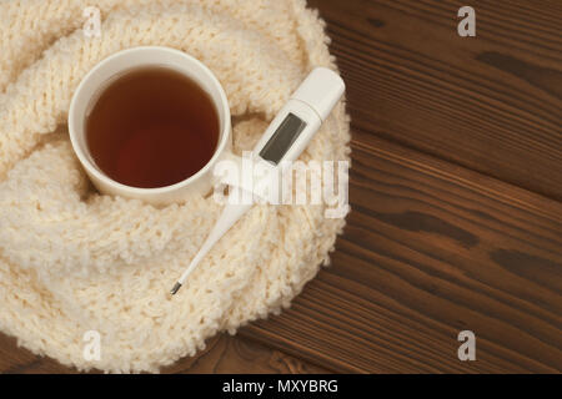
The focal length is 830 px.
Q: Please report how much more distance separates the camera from the brown tea liquid at 152,129 than from the cup rim at 162,188. Give it in millimetres.
A: 58 mm
Q: Find the distance between the white ceramic cup and the camera. Give it in millimetres.
A: 396 mm
Q: For the thermometer display screen and pixel 436,268, whose distance to the camera is larger?
A: pixel 436,268
Q: Looking at this photo, what's the depth of pixel 53,261 (millimetres)?
A: 400 mm
Q: Tell me the distance from the camera to the digital thermometer. Give it in millimetres.
A: 379 mm
Q: Work out how far pixel 155,317 is from the camera's viewpoint. Give it in millimetres.
A: 418 mm
